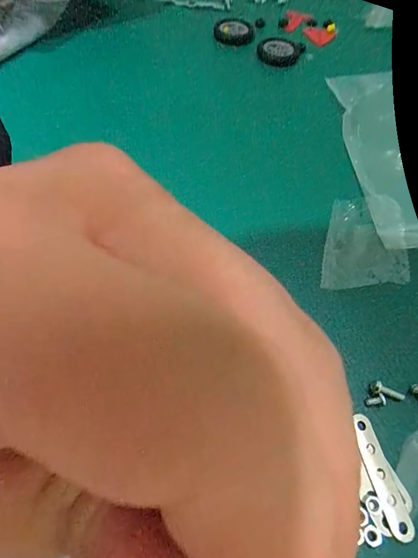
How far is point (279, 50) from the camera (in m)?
0.32
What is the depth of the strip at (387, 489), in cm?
15.2
